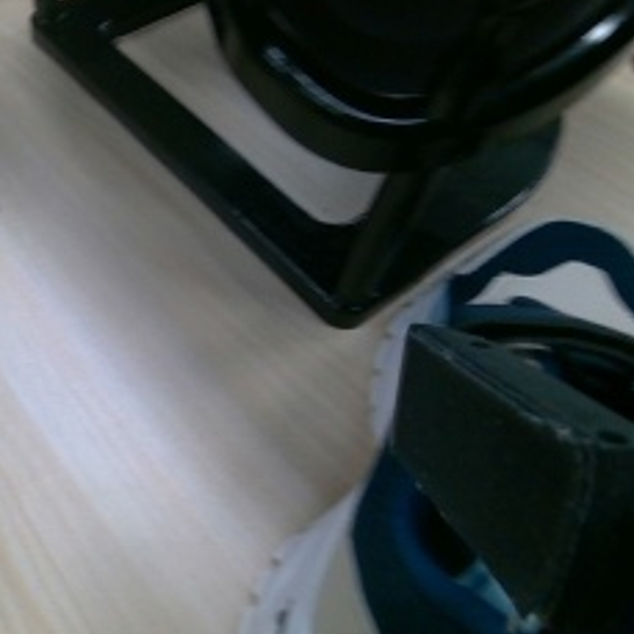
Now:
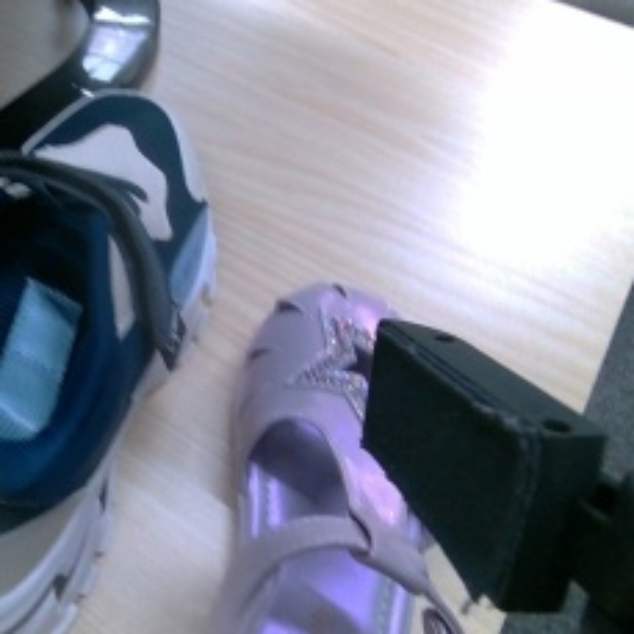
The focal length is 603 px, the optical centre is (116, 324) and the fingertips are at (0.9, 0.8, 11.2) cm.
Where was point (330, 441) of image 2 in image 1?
out of view
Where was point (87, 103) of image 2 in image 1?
[535, 227]
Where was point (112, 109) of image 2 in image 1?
[574, 243]
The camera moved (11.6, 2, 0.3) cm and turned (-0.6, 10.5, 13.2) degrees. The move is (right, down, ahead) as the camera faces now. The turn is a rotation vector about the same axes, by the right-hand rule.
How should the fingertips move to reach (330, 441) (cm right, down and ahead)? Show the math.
Same point in image 1: out of view, so can't triangulate
Depth: about 16.8 cm
Right of the camera = (x - centre x) * depth / focal length = (330 - 116) * 16.8 / 603 = 6.0 cm
Down from the camera = (y - centre y) * depth / focal length = (441 - 324) * 16.8 / 603 = 3.3 cm
From the fingertips = (right, down, depth) - fingertips = (6.0, 3.3, 16.8) - (0.9, 0.8, 11.2) = (5.1, 2.5, 5.6) cm
Between the fingers? no
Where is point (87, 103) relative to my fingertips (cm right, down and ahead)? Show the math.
Same point in image 1: (535, 227)
Lens distortion: small
Without the rotation = (535, 227) rotated by (0.6, -10.5, -13.2) degrees = (360, 158)
Shift in x = 360 - 87 = 273 px
Pixels from centre = 360 - 116 = 244 px
Depth = (focal length * move right - pixels from centre * move ahead) / shift = (603 * 11.6 - 244 * 0.3) / 273 = (6994.8 - 73.2) / 273 = 6921.6 / 273 = 25.4 cm
Right of the camera = (x - centre x) * depth / focal length = (87 - 116) * 25.4 / 603 = -1.2 cm
Down from the camera = (y - centre y) * depth / focal length = (103 - 324) * 25.4 / 603 = -9.3 cm
From the fingertips = (right, down, depth) - fingertips = (-1.2, -9.3, 25.4) - (0.9, 0.8, 11.2) = (-2.1, -10.1, 14.2) cm
Between the fingers? no
